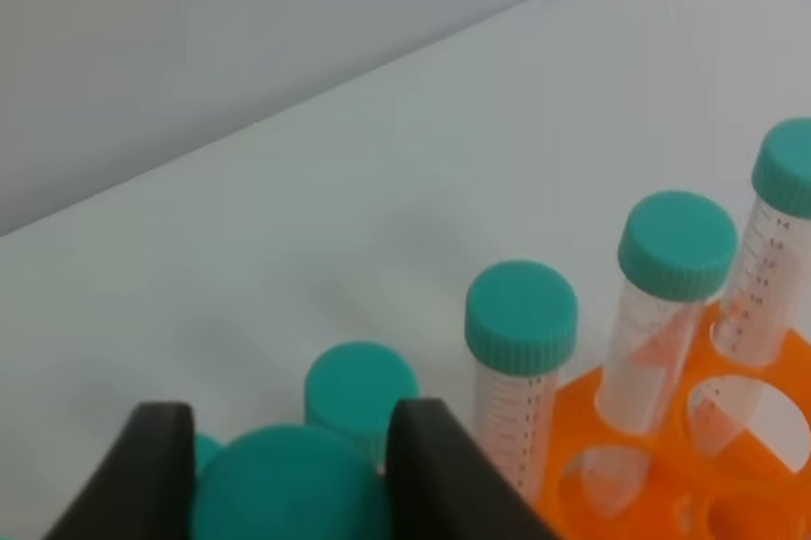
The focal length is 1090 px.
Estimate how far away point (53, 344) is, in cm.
36.1
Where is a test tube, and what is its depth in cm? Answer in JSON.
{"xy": [519, 304], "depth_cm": 19.9}
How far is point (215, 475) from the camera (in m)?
0.109
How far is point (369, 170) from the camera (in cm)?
40.3
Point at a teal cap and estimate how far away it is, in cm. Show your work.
Pixel: (291, 533)
Endpoints: (190, 534), (391, 534)
Apparent size = 391 - 190 = 201 px
Actual size ≈ 1.9 cm
Distance = focal length * actual size / apparent size = 1090 * 1.9 / 201 = 10.3 cm
